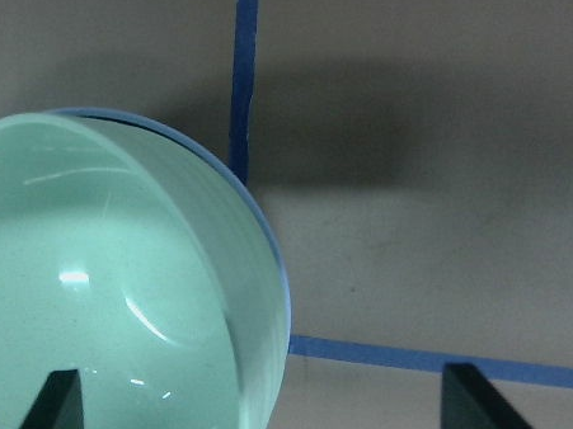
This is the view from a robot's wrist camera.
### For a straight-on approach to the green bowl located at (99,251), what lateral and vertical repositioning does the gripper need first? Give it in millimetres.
Left by 68 mm; up by 3 mm

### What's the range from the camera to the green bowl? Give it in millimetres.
286 mm

